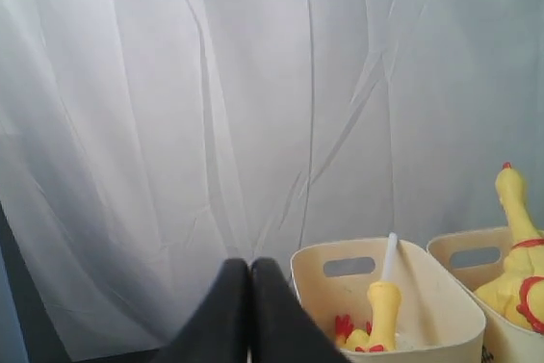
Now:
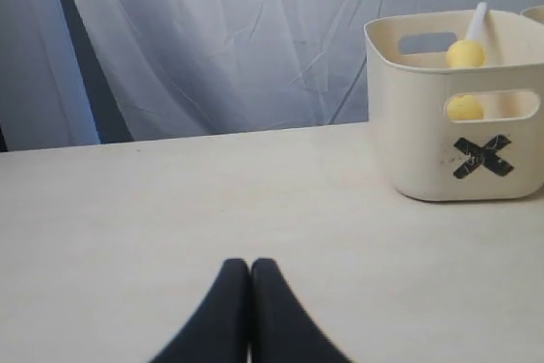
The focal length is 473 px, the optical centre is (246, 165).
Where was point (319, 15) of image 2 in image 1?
[249, 226]
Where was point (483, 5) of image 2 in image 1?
[394, 236]
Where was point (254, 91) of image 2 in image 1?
[190, 295]
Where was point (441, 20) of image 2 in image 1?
[359, 247]
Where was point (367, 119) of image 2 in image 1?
hidden
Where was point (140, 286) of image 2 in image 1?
out of view
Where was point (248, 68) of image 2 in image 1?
[184, 274]
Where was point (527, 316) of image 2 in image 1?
out of view
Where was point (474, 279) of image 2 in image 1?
out of view
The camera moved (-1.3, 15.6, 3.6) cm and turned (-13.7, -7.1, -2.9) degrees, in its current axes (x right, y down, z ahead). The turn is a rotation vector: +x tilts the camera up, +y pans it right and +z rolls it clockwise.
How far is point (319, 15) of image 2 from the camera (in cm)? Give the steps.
Match in image 1: (249, 226)
Lens distortion: small
Without the rotation = (249, 226) rotated by (13.7, 7.1, 2.9) degrees = (308, 114)
Parallax in y = 114 - 15 = 99 px
Pixels from centre = 114 - 165 = -51 px
Depth = (focal length · move down - pixels from centre · move ahead) / parallax = (473 · 15.6 - (-51) · 3.6) / 99 = (7378.8 - (-183.6)) / 99 = 7562.4 / 99 = 76.4 cm
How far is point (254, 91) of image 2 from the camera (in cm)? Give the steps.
Match in image 1: (190, 295)
Lens distortion: small
Without the rotation = (190, 295) rotated by (13.7, 7.1, 2.9) degrees = (247, 177)
Parallax in y = 177 - 91 = 86 px
Pixels from centre = 177 - 165 = 12 px
Depth = (focal length · move down - pixels from centre · move ahead) / parallax = (473 · 15.6 - 12 · 3.6) / 86 = (7378.8 - 43.2) / 86 = 7335.6 / 86 = 85.3 cm
